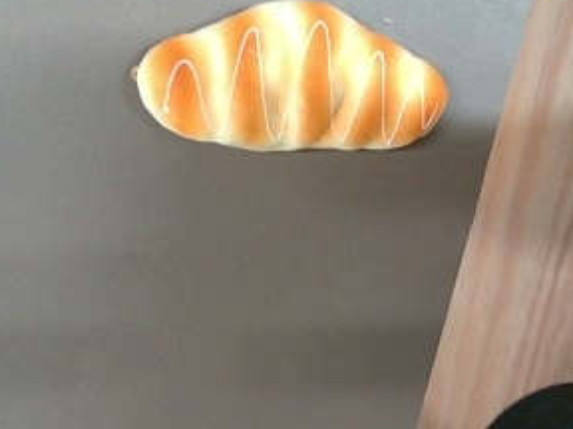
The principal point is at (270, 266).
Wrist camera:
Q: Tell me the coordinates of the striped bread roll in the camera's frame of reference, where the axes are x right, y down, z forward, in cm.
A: (0.8, -7.7, 31.2)
